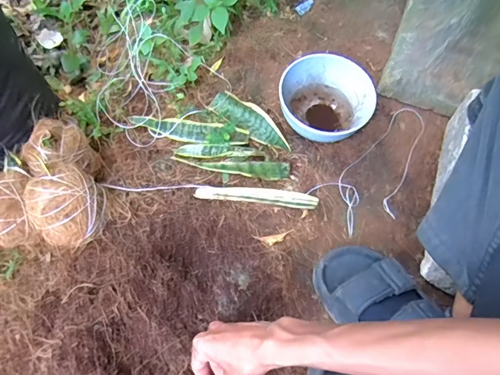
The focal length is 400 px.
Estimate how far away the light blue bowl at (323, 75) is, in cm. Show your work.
Edge pixels: (279, 98), (376, 98)
Actual size ≈ 16.1 cm
Size in the image = 376 - 279 = 97 px
Depth = focal length · actual size / size in the image = 400 · 16.1 / 97 = 66.4 cm
